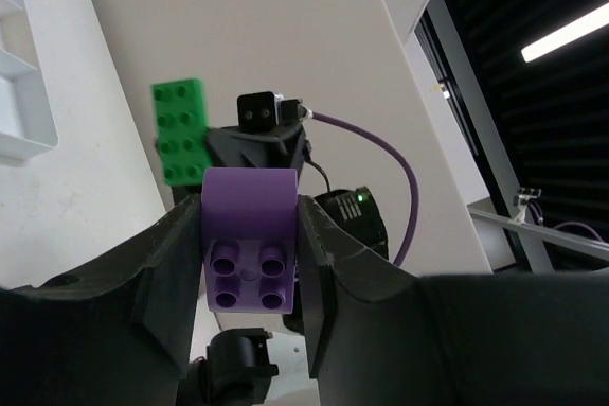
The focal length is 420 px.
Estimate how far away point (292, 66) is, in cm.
81.6
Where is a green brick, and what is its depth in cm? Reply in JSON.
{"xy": [179, 103], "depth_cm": 24.3}
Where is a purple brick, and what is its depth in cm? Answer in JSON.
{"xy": [250, 204], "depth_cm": 13.6}
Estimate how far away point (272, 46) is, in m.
0.82
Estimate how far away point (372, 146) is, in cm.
80.2
